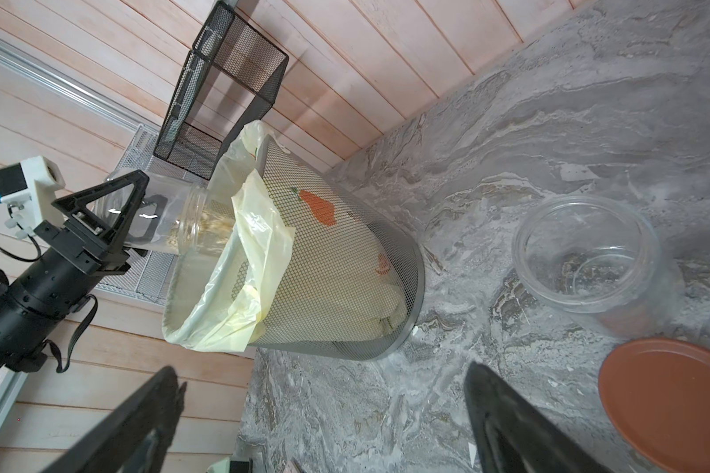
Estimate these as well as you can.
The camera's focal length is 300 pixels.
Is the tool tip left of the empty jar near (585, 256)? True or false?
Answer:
true
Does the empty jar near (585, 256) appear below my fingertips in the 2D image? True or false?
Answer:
false
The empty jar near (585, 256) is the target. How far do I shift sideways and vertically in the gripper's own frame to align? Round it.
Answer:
25 cm to the right, then 7 cm down
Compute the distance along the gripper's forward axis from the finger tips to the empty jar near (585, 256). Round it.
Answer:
about 18 cm
